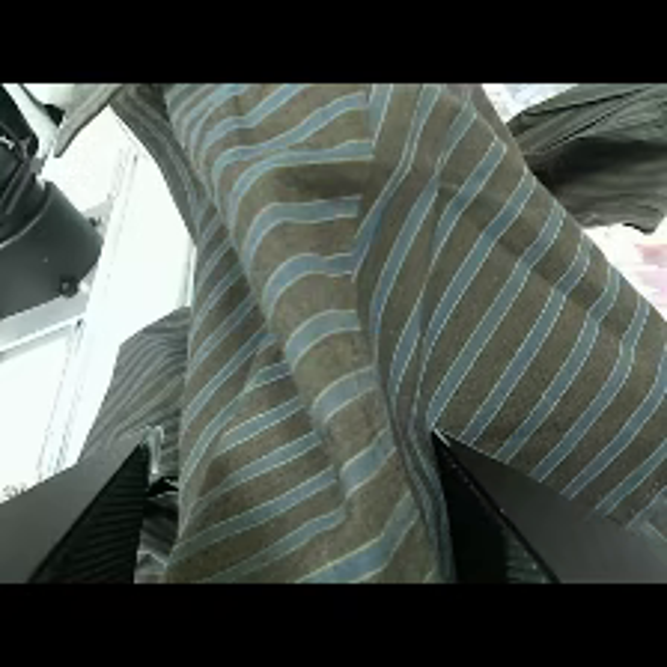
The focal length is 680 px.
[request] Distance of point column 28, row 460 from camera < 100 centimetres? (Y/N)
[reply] Y
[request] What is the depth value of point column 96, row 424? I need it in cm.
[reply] 45.3 centimetres
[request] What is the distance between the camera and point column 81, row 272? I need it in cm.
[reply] 66.2 centimetres
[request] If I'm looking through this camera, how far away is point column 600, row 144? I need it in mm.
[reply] 460 millimetres
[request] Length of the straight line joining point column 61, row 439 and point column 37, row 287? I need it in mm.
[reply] 184 millimetres
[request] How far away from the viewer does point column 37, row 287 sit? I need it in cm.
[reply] 64.7 centimetres
